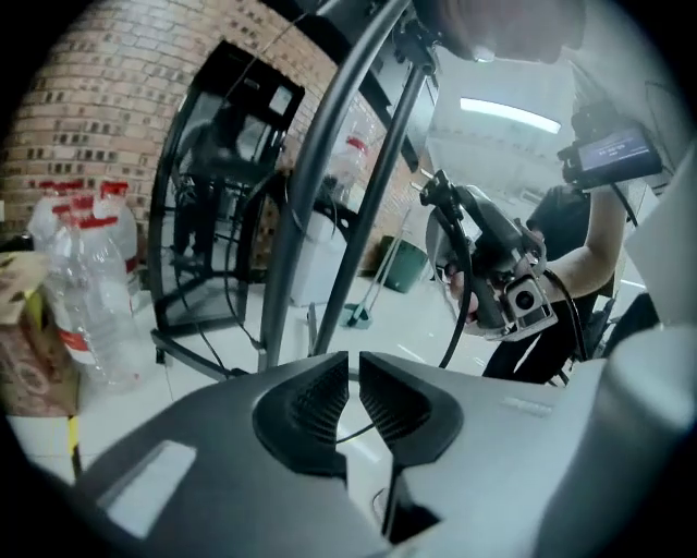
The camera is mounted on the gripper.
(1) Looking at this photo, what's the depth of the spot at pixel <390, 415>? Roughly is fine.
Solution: The depth is 7 cm.
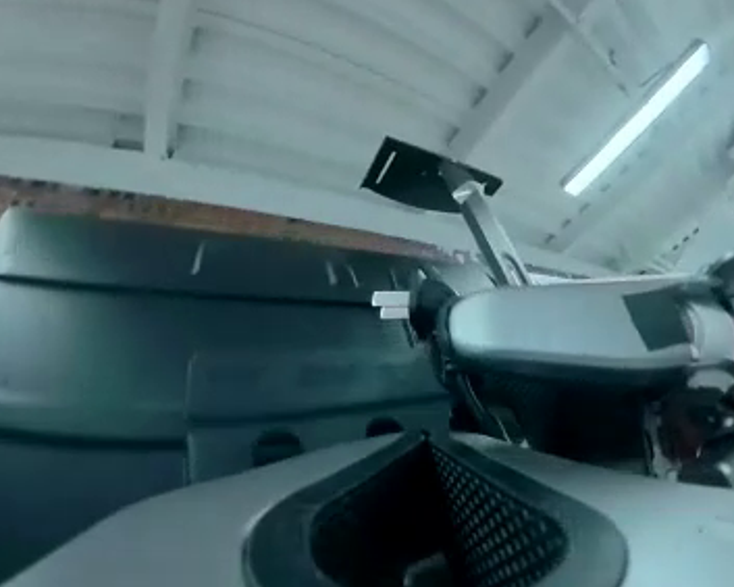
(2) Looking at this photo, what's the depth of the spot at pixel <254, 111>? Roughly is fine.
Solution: The depth is 134 cm.
